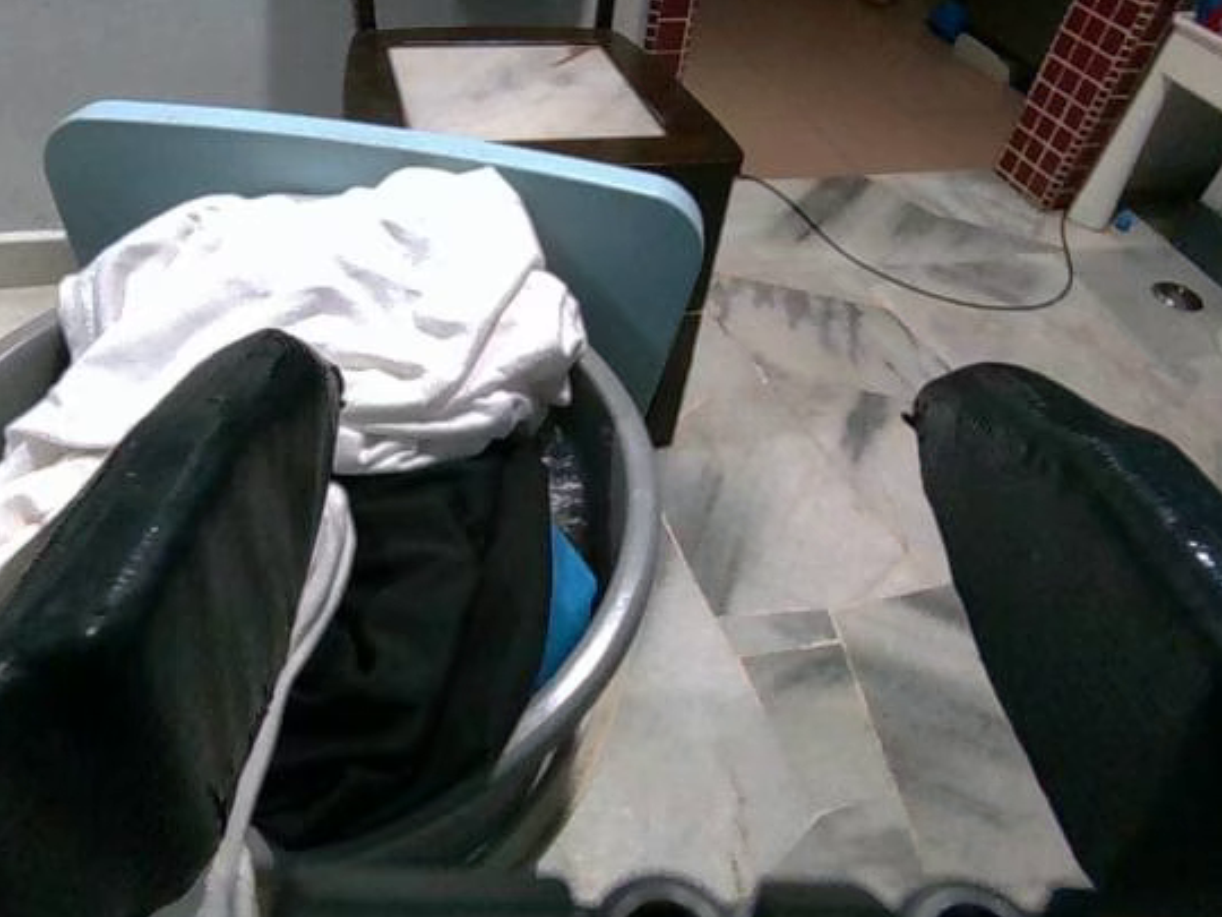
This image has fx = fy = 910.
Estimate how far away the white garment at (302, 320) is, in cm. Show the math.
Actual size ~ 25.8 cm
Opposite edges: (62, 320), (578, 320)
Size in the image = 578 - 62 = 516 px
Distance = focal length * actual size / size in the image = 910 * 25.8 / 516 = 45.5 cm
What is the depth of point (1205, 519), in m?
0.066
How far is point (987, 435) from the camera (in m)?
0.086
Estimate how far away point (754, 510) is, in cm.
117.3
